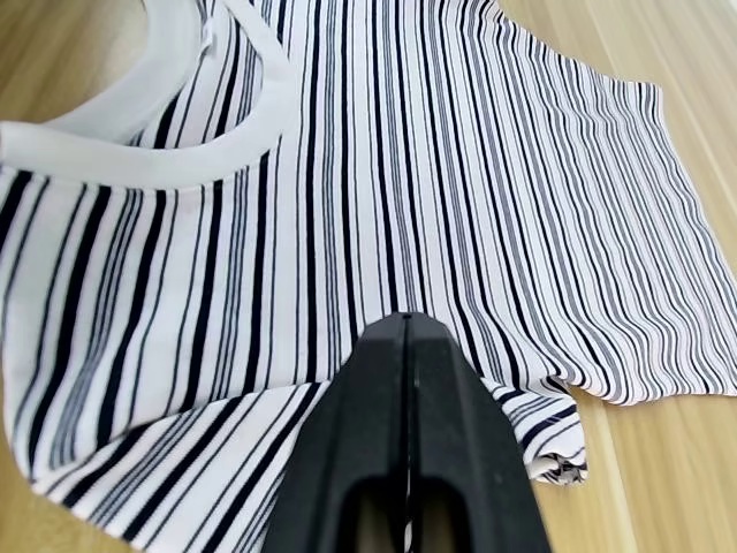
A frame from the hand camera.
How much deeper does the surface at 287,69 sit in the image than the surface at 199,315? Tell me briefly. Approximately 67 mm.
Range to the surface at 690,255? Tell me briefly. About 290 mm from the camera.
Which is nearer to us in this shot, the surface at 582,266 or the surface at 276,301? Answer in a sentence. It's the surface at 276,301.
How much distance separates the camera from the surface at 515,277? Tell me briefly. Estimated at 210 mm.
What's the z-distance of the surface at 403,112 from the camera? Answer in a sentence. It's roughly 228 mm from the lens.
How far is the surface at 199,315 to the surface at 582,266? Tell me briefly. Looks like 232 mm.
